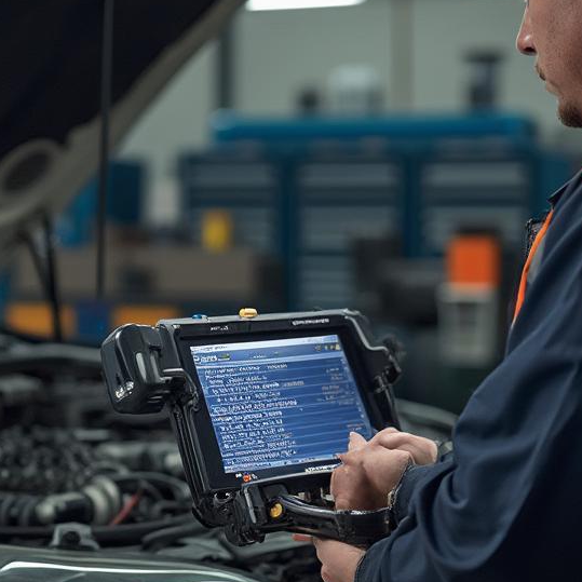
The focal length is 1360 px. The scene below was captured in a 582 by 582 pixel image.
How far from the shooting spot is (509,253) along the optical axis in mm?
6425

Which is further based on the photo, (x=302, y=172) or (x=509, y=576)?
(x=302, y=172)

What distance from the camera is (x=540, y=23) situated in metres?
1.20

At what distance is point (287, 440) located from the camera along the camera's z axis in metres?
1.48

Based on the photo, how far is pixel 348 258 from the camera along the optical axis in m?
7.94

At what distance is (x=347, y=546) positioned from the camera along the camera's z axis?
1273mm

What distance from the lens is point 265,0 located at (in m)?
14.6

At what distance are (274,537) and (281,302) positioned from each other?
567 centimetres

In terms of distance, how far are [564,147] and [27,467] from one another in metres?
6.93

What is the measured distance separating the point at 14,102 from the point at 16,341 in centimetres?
54

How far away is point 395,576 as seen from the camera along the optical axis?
113 centimetres

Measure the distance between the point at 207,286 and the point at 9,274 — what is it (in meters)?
1.78

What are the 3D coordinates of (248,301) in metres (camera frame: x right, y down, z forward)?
(-0.22, 0.06, 7.23)

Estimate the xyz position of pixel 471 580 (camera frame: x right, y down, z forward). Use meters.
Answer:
(0.14, 0.22, 1.05)

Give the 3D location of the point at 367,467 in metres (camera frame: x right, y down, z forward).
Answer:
(0.07, 0.16, 1.25)

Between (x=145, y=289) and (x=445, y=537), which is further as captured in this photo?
(x=145, y=289)

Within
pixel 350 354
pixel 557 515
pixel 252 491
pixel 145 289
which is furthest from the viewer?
pixel 145 289

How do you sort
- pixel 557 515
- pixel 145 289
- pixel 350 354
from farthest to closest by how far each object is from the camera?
1. pixel 145 289
2. pixel 350 354
3. pixel 557 515

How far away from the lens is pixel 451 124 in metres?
8.20

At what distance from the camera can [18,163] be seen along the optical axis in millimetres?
2948

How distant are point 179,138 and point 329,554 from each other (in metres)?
14.6

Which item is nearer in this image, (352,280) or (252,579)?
(252,579)

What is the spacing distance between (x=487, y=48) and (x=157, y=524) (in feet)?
42.1
